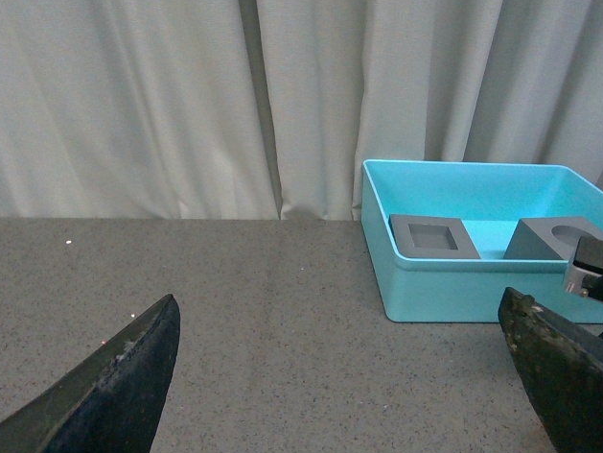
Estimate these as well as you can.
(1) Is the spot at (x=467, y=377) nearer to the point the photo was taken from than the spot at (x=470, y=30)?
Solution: yes
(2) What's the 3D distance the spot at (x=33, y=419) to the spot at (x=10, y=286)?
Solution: 52.8 centimetres
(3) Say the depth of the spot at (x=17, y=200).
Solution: 58.7 centimetres
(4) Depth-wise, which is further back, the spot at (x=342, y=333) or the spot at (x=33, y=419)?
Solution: the spot at (x=342, y=333)
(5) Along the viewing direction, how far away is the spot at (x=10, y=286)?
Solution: 47.3 centimetres
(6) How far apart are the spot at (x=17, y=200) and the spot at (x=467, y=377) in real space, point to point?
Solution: 67.2 centimetres
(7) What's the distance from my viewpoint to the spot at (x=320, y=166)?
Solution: 57.3 centimetres
